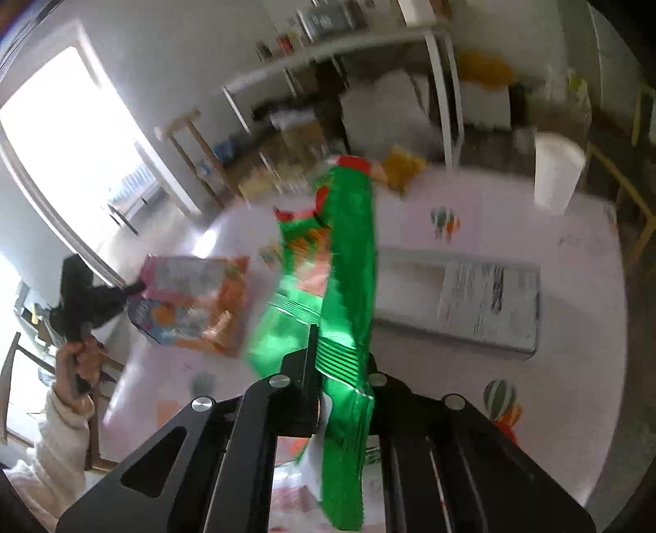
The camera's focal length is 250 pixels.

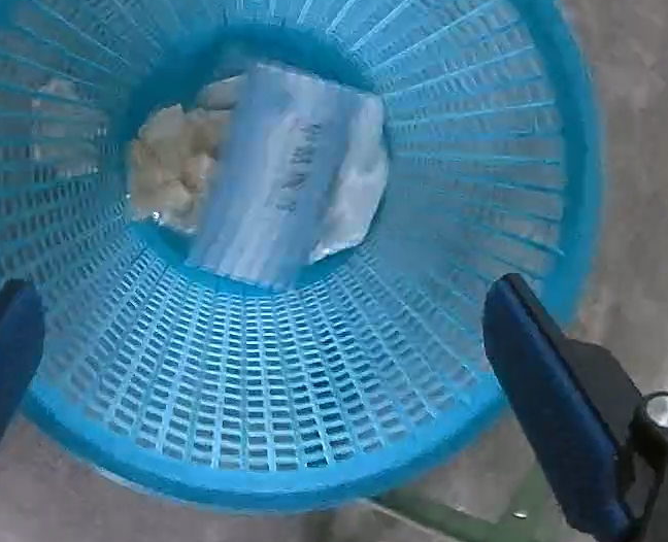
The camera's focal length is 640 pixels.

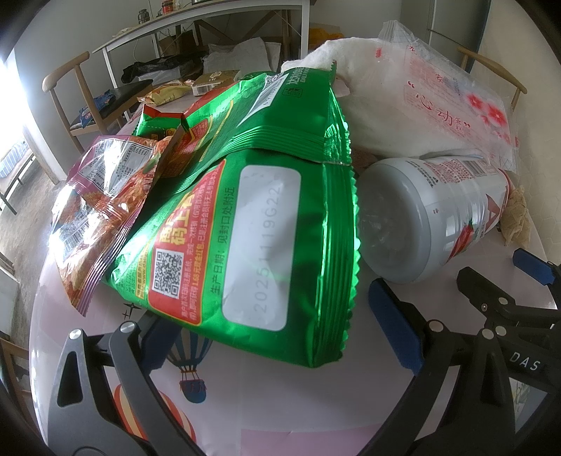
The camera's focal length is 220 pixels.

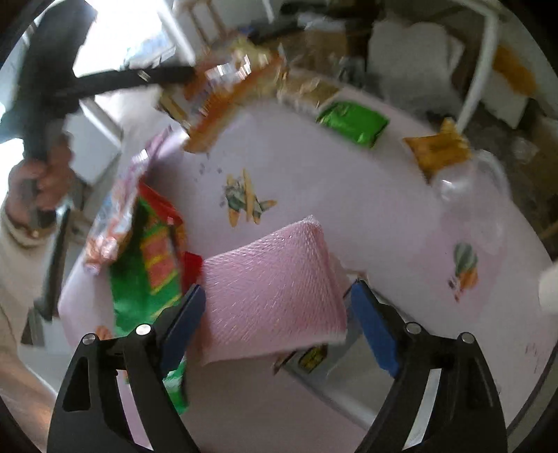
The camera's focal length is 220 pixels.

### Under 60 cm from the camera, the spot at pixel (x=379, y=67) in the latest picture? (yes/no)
No.

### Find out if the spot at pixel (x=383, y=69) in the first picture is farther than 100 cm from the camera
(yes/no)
Yes.

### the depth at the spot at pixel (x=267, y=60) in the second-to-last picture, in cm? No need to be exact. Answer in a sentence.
The estimated depth of the spot at pixel (x=267, y=60) in the second-to-last picture from the camera is 110 cm.

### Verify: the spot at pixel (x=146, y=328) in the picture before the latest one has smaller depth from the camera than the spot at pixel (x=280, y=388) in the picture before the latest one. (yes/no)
Yes.

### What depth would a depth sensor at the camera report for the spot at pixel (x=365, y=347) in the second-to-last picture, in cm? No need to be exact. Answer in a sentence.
From where the picture was taken, the spot at pixel (x=365, y=347) in the second-to-last picture is about 12 cm away.

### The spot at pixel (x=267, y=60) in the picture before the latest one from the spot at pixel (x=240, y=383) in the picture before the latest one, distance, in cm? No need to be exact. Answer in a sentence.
The spot at pixel (x=240, y=383) in the picture before the latest one lies at a distance from the spot at pixel (x=267, y=60) in the picture before the latest one of about 153 cm.

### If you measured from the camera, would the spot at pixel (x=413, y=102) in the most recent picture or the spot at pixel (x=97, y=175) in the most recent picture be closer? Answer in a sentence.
The nearer to the camera, of the spot at pixel (x=413, y=102) in the most recent picture and the spot at pixel (x=97, y=175) in the most recent picture, is the spot at pixel (x=413, y=102) in the most recent picture.

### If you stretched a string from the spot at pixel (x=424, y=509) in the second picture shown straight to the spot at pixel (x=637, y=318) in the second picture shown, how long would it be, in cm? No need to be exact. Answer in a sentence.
Going straight from the spot at pixel (x=424, y=509) in the second picture shown to the spot at pixel (x=637, y=318) in the second picture shown covers 23 cm.

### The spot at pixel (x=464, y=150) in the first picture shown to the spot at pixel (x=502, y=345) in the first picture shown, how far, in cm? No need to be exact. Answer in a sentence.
A straight line from the spot at pixel (x=464, y=150) in the first picture shown to the spot at pixel (x=502, y=345) in the first picture shown would be 139 cm long.

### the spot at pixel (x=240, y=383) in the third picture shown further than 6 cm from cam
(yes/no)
Yes.

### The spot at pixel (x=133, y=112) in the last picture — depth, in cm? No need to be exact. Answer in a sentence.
Along the camera's viewing axis, the spot at pixel (x=133, y=112) in the last picture is 170 cm out.

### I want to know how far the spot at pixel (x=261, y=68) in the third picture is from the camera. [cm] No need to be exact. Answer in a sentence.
Relative to the camera, the spot at pixel (x=261, y=68) in the third picture sits at a depth of 112 cm.

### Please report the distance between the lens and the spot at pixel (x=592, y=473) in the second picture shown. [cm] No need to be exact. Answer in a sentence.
The camera sees the spot at pixel (x=592, y=473) in the second picture shown at a depth of 8 cm.

